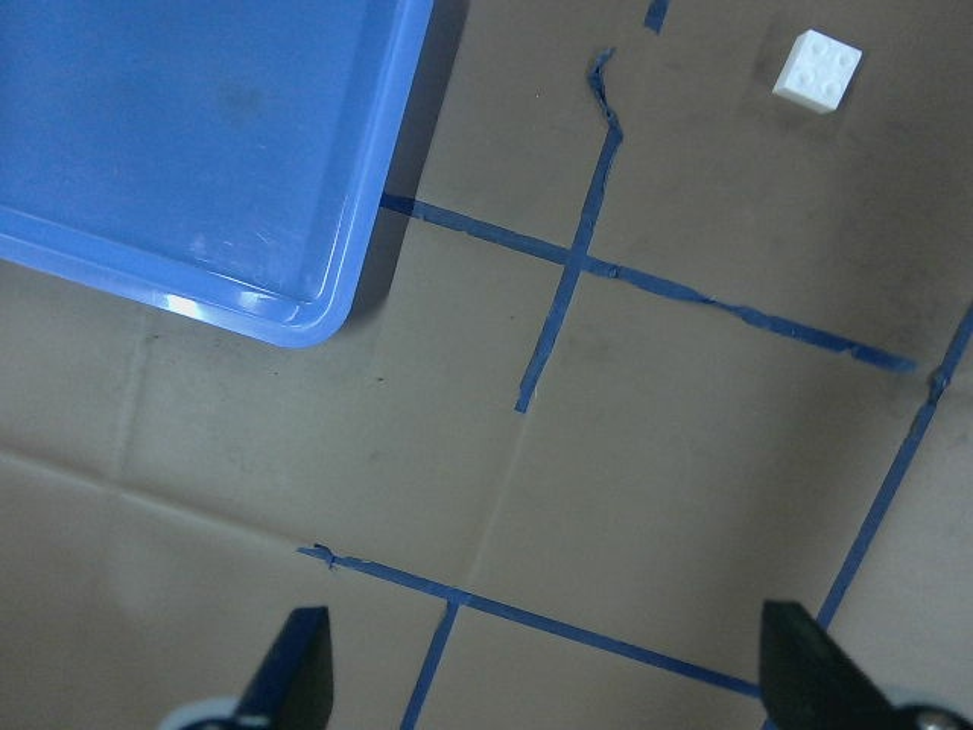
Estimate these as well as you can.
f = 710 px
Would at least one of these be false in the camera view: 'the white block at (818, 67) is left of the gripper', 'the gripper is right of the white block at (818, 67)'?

Yes.

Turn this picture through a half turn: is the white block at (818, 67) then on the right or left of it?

Left.

